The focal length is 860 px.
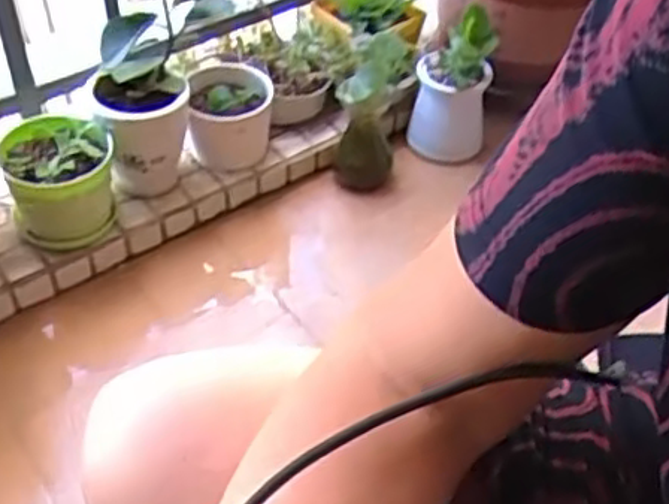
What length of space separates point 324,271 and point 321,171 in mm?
161

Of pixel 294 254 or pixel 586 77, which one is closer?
pixel 586 77

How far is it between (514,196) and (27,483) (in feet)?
2.335

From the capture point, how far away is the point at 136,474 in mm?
395

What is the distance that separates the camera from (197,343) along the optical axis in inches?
40.44

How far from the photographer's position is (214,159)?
116.1 centimetres

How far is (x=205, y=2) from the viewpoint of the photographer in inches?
44.40

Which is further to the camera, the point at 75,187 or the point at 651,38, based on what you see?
the point at 75,187

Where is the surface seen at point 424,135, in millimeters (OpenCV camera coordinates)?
(136, -176, 1301)

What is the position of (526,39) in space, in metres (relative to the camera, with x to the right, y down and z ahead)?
(0.271, -0.299, 1.217)

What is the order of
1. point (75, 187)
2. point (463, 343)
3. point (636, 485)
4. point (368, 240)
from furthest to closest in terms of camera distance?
1. point (368, 240)
2. point (75, 187)
3. point (636, 485)
4. point (463, 343)

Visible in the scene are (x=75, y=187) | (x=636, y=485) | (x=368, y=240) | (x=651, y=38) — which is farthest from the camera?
(x=368, y=240)

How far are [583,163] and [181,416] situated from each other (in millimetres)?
215

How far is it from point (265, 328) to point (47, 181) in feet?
0.990

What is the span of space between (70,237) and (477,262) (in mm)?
805

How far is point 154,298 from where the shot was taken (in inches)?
44.75

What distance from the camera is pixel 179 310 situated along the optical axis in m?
1.176

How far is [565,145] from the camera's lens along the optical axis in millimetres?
292

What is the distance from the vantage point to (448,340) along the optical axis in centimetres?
34.3

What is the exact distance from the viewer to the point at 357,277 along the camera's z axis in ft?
3.833

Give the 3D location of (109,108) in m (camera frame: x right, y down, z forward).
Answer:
(-0.263, -0.167, 1.015)

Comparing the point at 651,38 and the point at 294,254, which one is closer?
the point at 651,38

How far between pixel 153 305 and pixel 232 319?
15.4 centimetres
